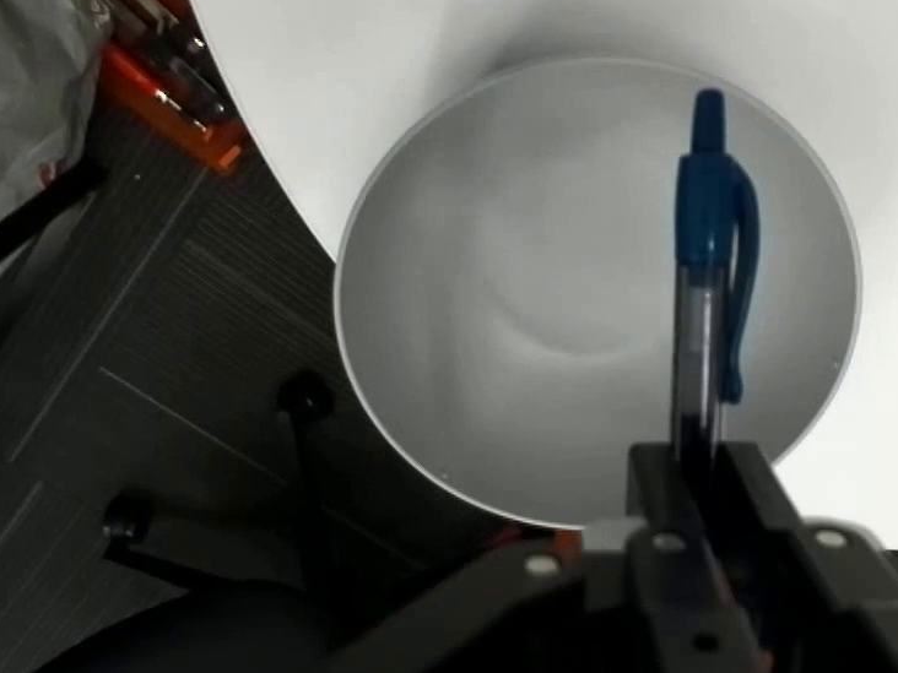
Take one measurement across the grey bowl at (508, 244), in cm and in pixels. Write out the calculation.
Physical size ≈ 16.8 cm
Opposite edges: (348, 366), (840, 198)
Size in pixels = sqrt((840 - 348)^2 + (366 - 198)^2) = 520 px
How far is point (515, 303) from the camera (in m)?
0.356
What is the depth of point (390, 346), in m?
0.320
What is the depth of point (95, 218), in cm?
116.8
